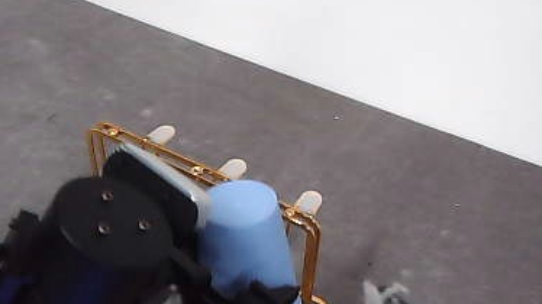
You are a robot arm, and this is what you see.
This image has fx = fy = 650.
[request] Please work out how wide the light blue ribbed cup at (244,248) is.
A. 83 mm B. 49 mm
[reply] B.
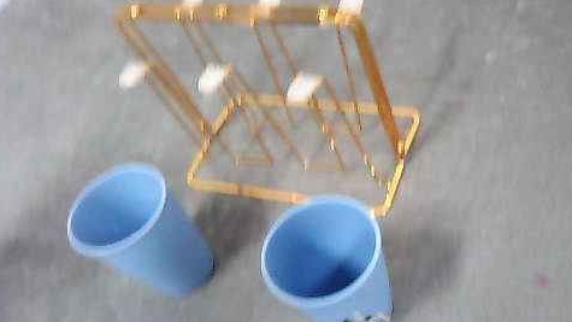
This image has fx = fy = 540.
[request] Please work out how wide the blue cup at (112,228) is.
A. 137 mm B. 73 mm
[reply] B.
